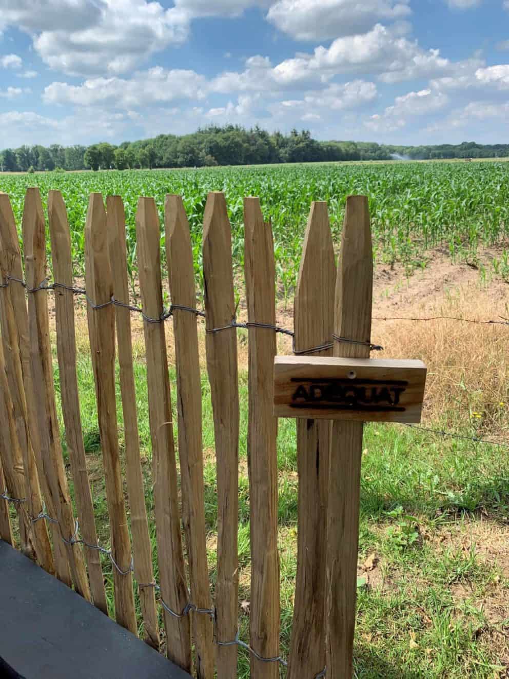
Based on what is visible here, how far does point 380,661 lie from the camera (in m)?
2.07

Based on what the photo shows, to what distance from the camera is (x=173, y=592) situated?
1.85 meters

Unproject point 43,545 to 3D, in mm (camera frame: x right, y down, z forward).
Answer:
(-973, 950, 2461)

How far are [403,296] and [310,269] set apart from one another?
7.52 metres

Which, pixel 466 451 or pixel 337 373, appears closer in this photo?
pixel 337 373

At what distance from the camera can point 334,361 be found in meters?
1.25

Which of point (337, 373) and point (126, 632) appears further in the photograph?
point (126, 632)

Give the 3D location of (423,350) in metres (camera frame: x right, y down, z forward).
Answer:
(1.41, 0.09, 4.44)

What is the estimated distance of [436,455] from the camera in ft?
11.0

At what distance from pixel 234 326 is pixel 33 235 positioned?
101 cm

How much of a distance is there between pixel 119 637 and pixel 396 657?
1.08 meters

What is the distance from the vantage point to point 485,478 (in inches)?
121

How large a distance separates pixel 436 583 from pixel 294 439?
1.41 metres

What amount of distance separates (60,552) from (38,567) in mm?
225

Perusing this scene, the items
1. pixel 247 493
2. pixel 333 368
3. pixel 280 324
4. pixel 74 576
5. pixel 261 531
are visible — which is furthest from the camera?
pixel 280 324

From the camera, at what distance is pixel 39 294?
6.77ft

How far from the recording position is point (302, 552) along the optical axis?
5.03ft

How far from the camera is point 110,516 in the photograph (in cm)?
203

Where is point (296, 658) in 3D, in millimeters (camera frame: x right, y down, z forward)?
(128, 960, 1606)

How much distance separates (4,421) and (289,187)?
14.9 m

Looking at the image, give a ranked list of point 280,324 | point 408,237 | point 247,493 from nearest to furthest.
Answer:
point 247,493 → point 280,324 → point 408,237

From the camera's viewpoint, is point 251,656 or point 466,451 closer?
point 251,656

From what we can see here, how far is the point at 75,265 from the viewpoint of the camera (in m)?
11.1
